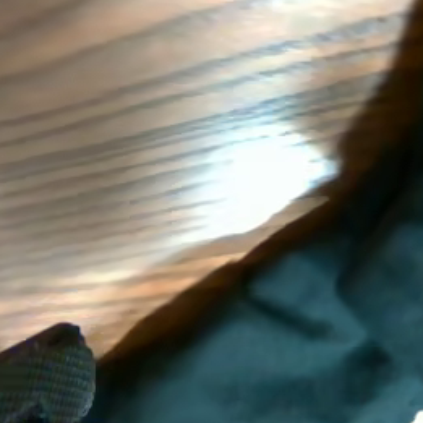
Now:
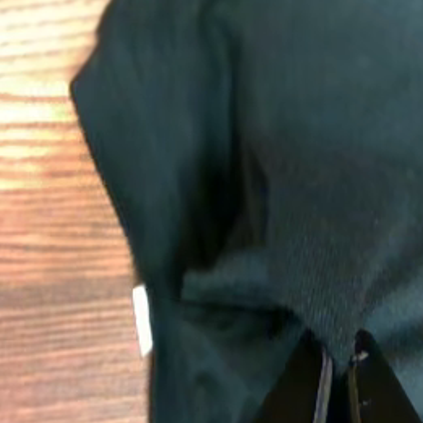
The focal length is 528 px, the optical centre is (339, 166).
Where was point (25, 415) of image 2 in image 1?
out of view
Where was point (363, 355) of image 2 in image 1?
on the gripper
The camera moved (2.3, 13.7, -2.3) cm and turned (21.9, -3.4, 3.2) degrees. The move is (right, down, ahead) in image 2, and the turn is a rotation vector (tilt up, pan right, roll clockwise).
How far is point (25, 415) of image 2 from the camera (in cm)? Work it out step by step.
Same point in image 1: out of view, so can't triangulate
Estimated depth ≈ 20.0 cm
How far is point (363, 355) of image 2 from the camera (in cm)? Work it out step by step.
Same point in image 1: it moves with the camera, so can't triangulate
Estimated depth ≈ 8.0 cm
